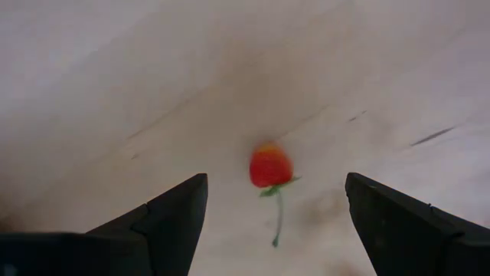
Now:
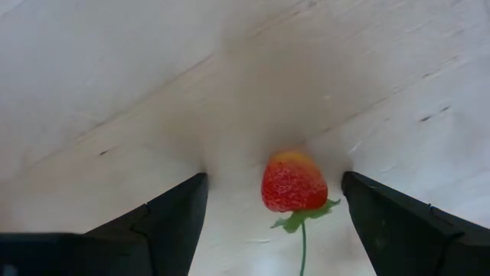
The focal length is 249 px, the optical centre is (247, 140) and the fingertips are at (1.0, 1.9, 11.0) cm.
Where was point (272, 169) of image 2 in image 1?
[256, 156]
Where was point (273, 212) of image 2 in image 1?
[258, 187]
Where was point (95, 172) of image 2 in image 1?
[128, 170]
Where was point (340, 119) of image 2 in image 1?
[299, 121]
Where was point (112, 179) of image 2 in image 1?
[140, 174]
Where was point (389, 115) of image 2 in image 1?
[329, 117]
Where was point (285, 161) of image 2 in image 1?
[264, 151]
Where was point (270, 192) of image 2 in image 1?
[254, 171]
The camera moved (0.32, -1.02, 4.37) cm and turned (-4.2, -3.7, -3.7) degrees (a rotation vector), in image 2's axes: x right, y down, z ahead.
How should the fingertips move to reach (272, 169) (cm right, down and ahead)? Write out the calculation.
In image 1: (256, 156)
Lens distortion: small
With the camera's turn undone = (256, 156) rotated by (4.2, 3.7, 3.7) degrees = (272, 139)
Disparity in y = 139 − 169 = -30 px
Pixels from centre = 139 − 140 = -1 px
Depth = (focal length × move down − pixels from centre × move ahead) / disparity = (249 × (-1.02) − (-1) × 4.37) / (-30) = (-253.98 − (-4.37)) / (-30) = -249.61 / (-30) = 8.3 cm
Right of the camera = (x − centre x) × depth / focal length = (272 − 247) × 8.3 / 249 = 0.8 cm
Down from the camera = (y − centre y) × depth / focal length = (169 − 140) × 8.3 / 249 = 1.0 cm
From the fingertips = (right, down, depth) − fingertips = (0.8, 1.0, 8.3) − (1.0, 1.9, 11.0) = (-0.2, -0.9, -2.7) cm
Between the fingers? maybe
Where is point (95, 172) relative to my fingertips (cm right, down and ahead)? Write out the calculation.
In image 1: (128, 170)
Lens distortion: small
With the camera's turn undone = (128, 170) rotated by (4.2, 3.7, 3.7) degrees = (147, 144)
Disparity in x = 147 − 95 = 52 px
Pixels from centre = 147 − 247 = -100 px
Depth = (focal length × move right − pixels from centre × move ahead) / disparity = (249 × 0.32 − (-100) × 4.37) / 52 = (79.68 − (-437)) / 52 = 516.68 / 52 = 9.9 cm
Right of the camera = (x − centre x) × depth / focal length = (95 − 247) × 9.9 / 249 = -6.0 cm
Down from the camera = (y − centre y) × depth / focal length = (172 − 140) × 9.9 / 249 = 1.3 cm
From the fingertips = (right, down, depth) − fingertips = (-6.0, 1.3, 9.9) − (1.0, 1.9, 11.0) = (-7.0, -0.6, -1.1) cm
Between the fingers? no
